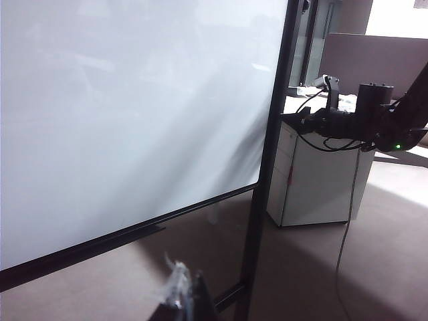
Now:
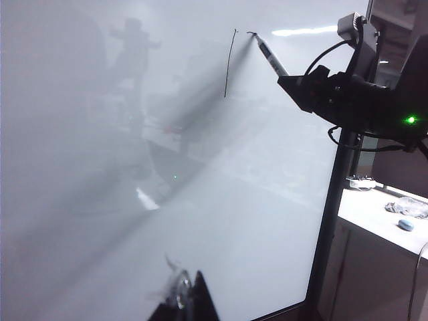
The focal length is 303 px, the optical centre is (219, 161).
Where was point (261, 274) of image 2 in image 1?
[213, 153]
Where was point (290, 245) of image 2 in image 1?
[240, 123]
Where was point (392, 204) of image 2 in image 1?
hidden
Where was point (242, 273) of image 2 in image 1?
[192, 150]
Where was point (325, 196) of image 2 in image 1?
[273, 70]
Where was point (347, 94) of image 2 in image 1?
moved
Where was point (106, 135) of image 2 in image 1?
out of view
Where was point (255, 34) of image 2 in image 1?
out of view
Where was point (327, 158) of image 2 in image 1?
[274, 23]
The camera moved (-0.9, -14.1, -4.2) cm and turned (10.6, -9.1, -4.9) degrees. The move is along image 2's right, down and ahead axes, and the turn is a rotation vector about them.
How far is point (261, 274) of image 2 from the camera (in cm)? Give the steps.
In image 1: (213, 153)
Lens distortion: small
With the camera's turn undone = (213, 153) rotated by (-10.6, 9.1, 4.9) degrees = (260, 211)
Disparity in y = 211 − 274 = -63 px
Pixels from centre = 211 − 161 = 50 px
Depth = (focal length × move down − pixels from centre × move ahead) / disparity = (303 × (-14.1) − 50 × (-4.2)) / (-63) = (-4272.3 − (-210)) / (-63) = -4062.3 / (-63) = 64.5 cm
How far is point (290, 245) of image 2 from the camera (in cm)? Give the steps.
In image 1: (240, 123)
Lens distortion: small
With the camera's turn undone = (240, 123) rotated by (-10.6, 9.1, 4.9) degrees = (290, 183)
Disparity in y = 183 − 245 = -62 px
Pixels from centre = 183 − 161 = 22 px
Depth = (focal length × move down − pixels from centre × move ahead) / disparity = (303 × (-14.1) − 22 × (-4.2)) / (-62) = (-4272.3 − (-92.4)) / (-62) = -4179.9 / (-62) = 67.4 cm
